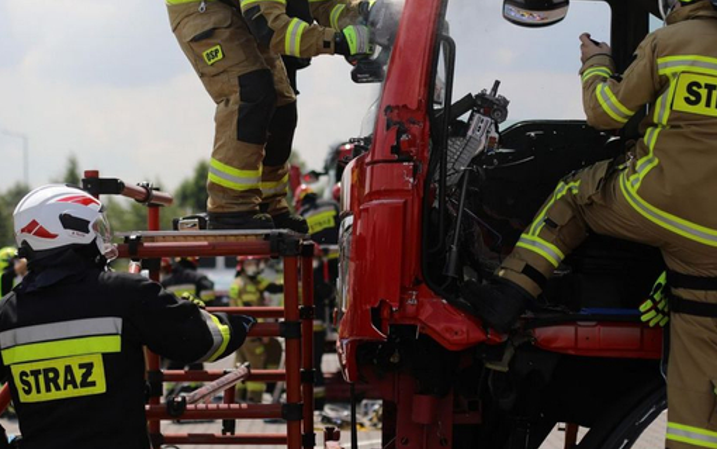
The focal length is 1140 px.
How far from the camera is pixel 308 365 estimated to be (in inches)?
180

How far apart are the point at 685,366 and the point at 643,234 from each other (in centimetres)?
46

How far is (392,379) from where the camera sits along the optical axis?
4316mm

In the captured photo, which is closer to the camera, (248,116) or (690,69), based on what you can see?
(690,69)

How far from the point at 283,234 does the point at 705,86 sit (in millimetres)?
1629

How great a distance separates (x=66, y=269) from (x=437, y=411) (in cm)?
145

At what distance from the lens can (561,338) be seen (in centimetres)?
407

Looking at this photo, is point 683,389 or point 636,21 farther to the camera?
point 636,21

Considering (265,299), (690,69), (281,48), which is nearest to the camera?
(690,69)

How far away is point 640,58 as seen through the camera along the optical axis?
386 cm

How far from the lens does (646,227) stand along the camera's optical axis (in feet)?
12.8

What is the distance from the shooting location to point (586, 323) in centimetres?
410

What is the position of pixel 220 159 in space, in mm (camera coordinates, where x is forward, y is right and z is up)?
(5218, -641, 299)

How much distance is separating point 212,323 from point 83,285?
1.60 feet

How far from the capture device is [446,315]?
3988 millimetres

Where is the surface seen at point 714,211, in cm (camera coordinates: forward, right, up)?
(380, 117, 4)

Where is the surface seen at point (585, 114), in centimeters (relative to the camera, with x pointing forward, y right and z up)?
(414, 82, 40)

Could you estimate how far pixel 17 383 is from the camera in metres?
3.89

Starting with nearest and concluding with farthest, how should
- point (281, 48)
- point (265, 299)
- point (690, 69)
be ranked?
point (690, 69) < point (281, 48) < point (265, 299)

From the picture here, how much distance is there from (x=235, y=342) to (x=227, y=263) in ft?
92.4

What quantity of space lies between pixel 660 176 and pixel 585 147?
84 centimetres

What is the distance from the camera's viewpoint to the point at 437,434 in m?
4.27

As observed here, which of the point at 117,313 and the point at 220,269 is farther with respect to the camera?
the point at 220,269
